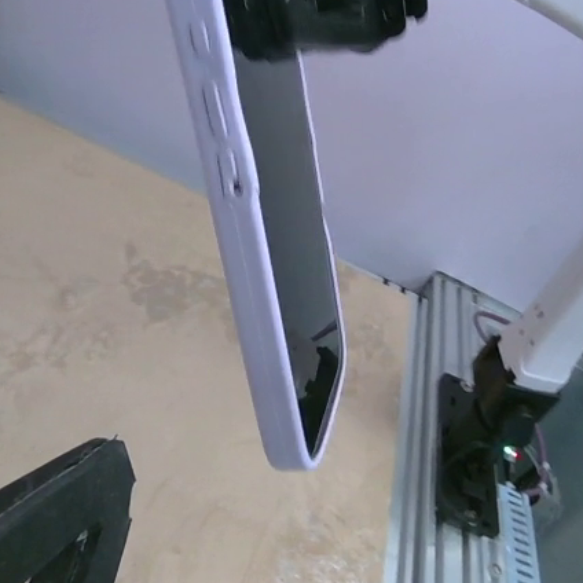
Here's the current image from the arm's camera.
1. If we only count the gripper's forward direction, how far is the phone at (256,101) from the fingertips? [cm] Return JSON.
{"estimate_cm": 7.5}
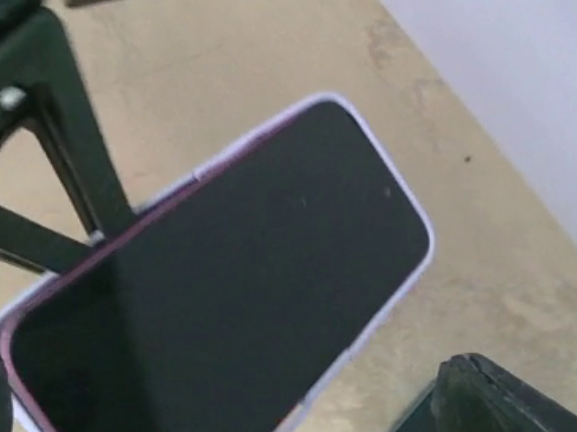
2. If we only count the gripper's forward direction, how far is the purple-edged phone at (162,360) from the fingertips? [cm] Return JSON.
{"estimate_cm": 5.9}
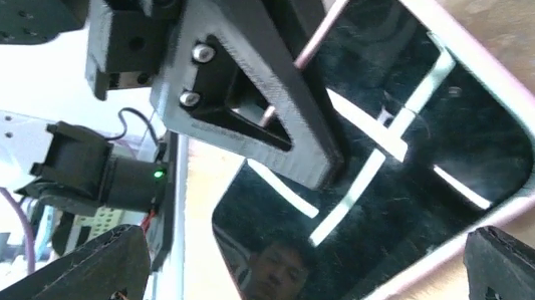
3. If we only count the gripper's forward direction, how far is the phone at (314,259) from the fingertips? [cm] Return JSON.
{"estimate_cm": 3.1}
